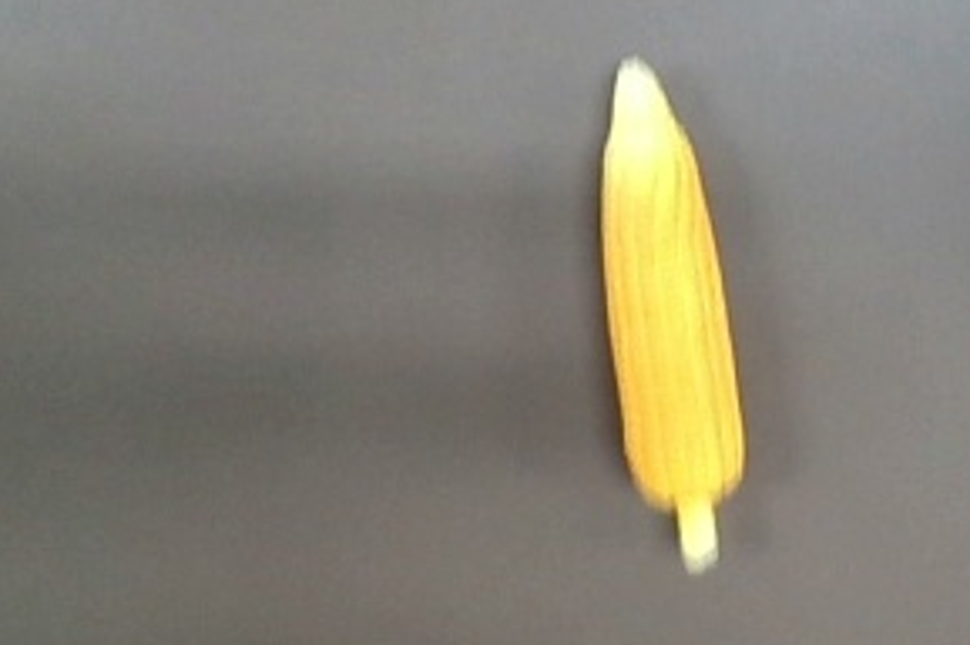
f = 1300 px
the corn est. width	48 millimetres.
the corn distance from lens	523 millimetres.
the corn end-to-end length	216 millimetres.
